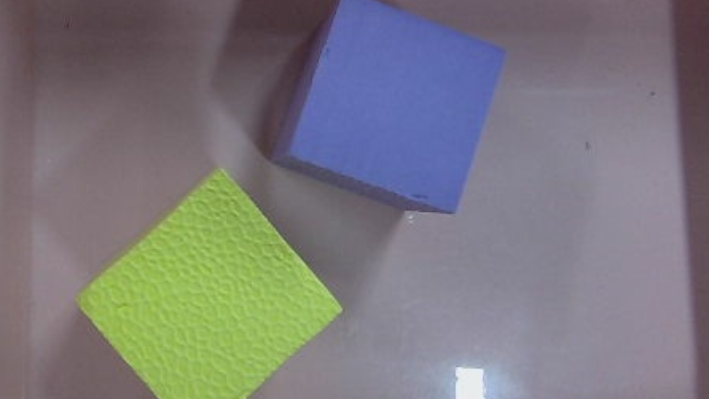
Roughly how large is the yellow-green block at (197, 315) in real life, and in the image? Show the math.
Actual size: about 6.1 cm
Endpoints: (136, 370), (284, 239)
Size in pixels = sqrt((284 - 136)^2 + (370 - 239)^2) = 198 px
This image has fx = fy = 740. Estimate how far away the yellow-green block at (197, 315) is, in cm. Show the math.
Depth = focal length * actual size / size in pixels = 740 * 6.1 / 198 = 22.8 cm
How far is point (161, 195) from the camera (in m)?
0.297
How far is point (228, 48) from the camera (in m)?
0.307
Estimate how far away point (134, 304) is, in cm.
23.3
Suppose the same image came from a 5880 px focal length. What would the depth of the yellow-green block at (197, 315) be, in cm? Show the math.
Depth = focal length * actual size / size in pixels = 5880 * 6.1 / 198 = 181.2 cm
